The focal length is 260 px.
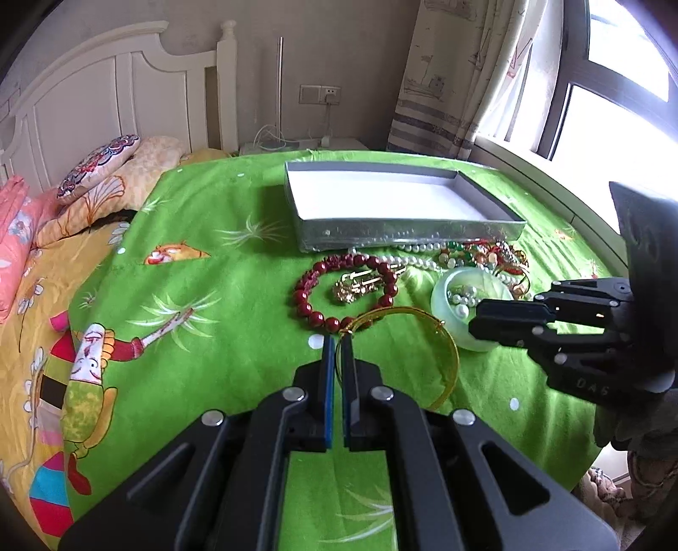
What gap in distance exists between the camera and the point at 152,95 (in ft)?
2.087

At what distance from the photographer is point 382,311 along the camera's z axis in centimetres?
18.8

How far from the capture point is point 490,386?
15.7cm

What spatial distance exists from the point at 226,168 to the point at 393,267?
1.060 feet

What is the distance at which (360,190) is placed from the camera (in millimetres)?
333

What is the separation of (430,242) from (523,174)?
0.541 m

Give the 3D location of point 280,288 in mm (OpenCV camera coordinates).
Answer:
(-46, 8, 208)

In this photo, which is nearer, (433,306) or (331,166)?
(433,306)

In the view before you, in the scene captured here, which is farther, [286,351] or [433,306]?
[433,306]

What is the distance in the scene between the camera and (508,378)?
0.162 metres

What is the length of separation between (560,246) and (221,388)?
1.639 ft

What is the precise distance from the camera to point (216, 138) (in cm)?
88.2

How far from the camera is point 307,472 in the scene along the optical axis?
11.5cm

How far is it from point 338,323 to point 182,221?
22.7 centimetres

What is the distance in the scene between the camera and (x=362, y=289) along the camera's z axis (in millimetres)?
209

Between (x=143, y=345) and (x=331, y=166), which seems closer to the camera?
(x=143, y=345)

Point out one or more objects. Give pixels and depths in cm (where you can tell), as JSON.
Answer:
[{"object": "grey box", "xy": [406, 231], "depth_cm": 23.7}, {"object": "green bedspread", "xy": [237, 305], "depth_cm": 19.0}, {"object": "gold bangle", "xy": [440, 339]}]

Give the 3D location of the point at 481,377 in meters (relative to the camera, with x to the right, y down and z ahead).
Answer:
(0.107, 0.073, 0.163)
